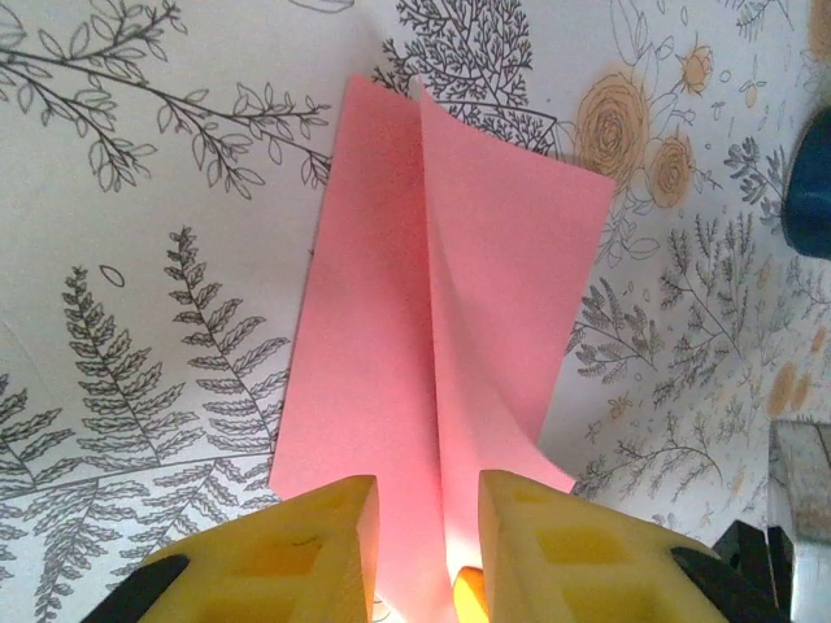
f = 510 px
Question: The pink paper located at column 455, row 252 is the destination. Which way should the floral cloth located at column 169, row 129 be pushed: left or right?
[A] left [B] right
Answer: B

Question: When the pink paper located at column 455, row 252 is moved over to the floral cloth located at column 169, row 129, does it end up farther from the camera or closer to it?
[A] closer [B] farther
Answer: A

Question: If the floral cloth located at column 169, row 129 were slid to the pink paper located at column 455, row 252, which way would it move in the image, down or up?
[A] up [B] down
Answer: B

